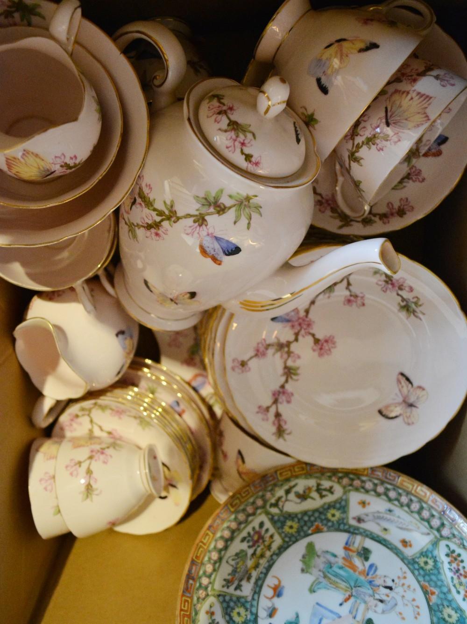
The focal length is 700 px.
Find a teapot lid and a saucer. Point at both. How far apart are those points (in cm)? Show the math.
Teapot lid: at (254, 127), depth ≈ 33.6 cm
Saucer: at (140, 436), depth ≈ 50.1 cm
Difference across the image ≈ 19.5 cm
Depth difference = 50.1 - 33.6 = 16.5 cm
Straight-line distance = √(difference across the image² + depth difference²) = √(19.5² + 16.5²) = 25.5 cm
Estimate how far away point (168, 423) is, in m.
0.505
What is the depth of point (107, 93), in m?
0.351
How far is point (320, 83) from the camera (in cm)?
36.2
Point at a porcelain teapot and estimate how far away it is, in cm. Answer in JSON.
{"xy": [221, 201], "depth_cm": 34.3}
